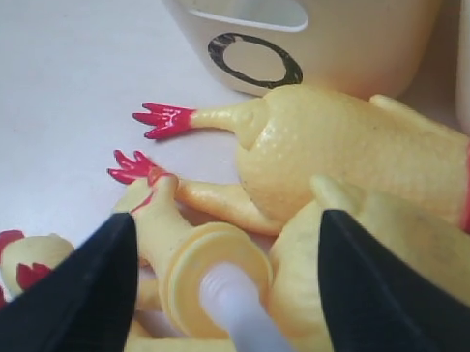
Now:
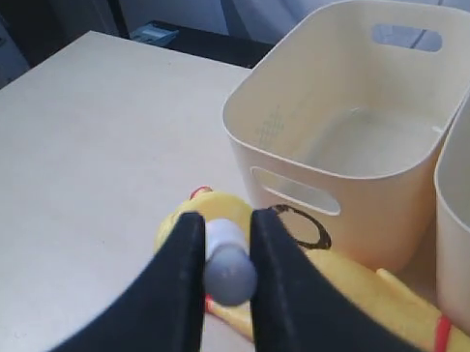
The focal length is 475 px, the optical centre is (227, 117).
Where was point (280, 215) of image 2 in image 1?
[227, 49]
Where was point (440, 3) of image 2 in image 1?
out of view
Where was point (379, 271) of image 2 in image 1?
[374, 98]
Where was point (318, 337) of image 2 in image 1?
on the gripper
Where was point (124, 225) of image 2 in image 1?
[40, 107]
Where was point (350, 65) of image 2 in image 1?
out of view
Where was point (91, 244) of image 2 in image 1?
[2, 137]
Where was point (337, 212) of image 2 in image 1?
[305, 23]
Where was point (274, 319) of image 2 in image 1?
on the gripper
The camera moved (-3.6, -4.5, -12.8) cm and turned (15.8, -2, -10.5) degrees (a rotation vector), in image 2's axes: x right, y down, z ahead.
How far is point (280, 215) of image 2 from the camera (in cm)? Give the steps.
Match in image 1: (227, 49)
Lens distortion: small
Without the rotation = (227, 49) rotated by (-15.8, 2, 10.5) degrees = (244, 183)
Disparity in x = 244 - 280 = -36 px
Pixels from centre = 244 - 227 = 17 px
Depth = (focal length * move right - pixels from centre * move ahead) / disparity = (475 * (-3.6) - 17 * (-12.8)) / (-36) = (-1710 - (-217.6)) / (-36) = -1492.4 / (-36) = 41.5 cm
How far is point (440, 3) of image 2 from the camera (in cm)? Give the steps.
Match in image 1: out of view, so can't triangulate
Depth by eye ~ 63.1 cm
